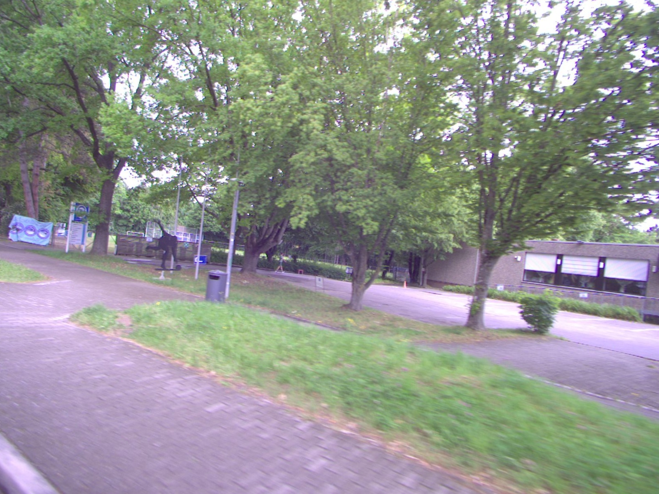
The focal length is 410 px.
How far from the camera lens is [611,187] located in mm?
9822

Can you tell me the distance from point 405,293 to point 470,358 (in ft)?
55.9

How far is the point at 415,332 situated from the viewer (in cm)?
1175

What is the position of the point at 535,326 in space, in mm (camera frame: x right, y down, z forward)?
(7210, 2710, 14633)

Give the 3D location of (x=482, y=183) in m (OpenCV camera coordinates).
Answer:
(4.59, -1.82, 12.55)

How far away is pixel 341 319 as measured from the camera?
12595 millimetres

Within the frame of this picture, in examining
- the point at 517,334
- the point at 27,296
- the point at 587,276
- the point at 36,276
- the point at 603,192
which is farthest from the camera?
the point at 587,276

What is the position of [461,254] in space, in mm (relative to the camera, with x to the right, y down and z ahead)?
(11338, 650, 35812)

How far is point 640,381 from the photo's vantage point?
30.9ft

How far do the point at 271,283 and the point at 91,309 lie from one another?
12.8 m

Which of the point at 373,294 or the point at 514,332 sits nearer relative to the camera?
the point at 514,332

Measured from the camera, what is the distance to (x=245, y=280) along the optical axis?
20.2m

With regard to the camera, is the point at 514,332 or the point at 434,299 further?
the point at 434,299

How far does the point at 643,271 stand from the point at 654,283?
0.86 m

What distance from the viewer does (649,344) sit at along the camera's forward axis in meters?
15.8

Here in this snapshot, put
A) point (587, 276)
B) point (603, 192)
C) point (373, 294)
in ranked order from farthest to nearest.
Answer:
1. point (587, 276)
2. point (373, 294)
3. point (603, 192)

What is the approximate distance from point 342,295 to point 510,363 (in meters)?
11.9

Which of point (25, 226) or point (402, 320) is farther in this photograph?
point (25, 226)

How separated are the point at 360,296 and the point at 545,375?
670 centimetres

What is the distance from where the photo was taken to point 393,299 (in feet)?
73.0

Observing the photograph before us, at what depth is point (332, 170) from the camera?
12.7m

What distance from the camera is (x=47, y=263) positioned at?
1704cm

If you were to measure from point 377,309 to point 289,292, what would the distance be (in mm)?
4201
